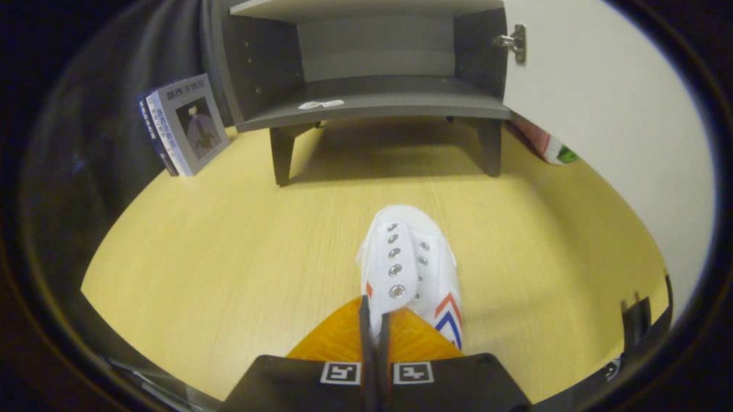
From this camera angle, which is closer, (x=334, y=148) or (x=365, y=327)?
(x=365, y=327)

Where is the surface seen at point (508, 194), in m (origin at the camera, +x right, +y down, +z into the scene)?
(0.199, -0.019, 0.290)

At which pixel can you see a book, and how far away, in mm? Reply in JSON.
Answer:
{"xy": [188, 124], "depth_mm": 365}

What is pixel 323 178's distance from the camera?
355 mm

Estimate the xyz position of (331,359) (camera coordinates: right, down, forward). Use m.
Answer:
(-0.016, 0.072, 0.077)

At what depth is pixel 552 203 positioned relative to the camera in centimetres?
26.7

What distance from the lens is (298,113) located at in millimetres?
237

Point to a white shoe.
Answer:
(411, 264)

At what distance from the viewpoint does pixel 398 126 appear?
0.499 meters

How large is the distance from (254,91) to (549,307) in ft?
1.436

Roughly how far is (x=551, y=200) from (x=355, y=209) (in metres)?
0.287

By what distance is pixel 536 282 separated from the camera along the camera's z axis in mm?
178

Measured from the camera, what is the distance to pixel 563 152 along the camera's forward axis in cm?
30.8

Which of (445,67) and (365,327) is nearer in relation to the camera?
(365,327)

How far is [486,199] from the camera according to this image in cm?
28.7

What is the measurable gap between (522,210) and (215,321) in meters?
0.390

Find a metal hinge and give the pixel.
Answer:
[513, 42]

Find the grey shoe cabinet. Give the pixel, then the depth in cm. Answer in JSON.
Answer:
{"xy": [371, 56], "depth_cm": 41.9}

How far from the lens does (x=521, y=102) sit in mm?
195

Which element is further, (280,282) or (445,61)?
(445,61)

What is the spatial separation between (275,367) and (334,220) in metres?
0.224
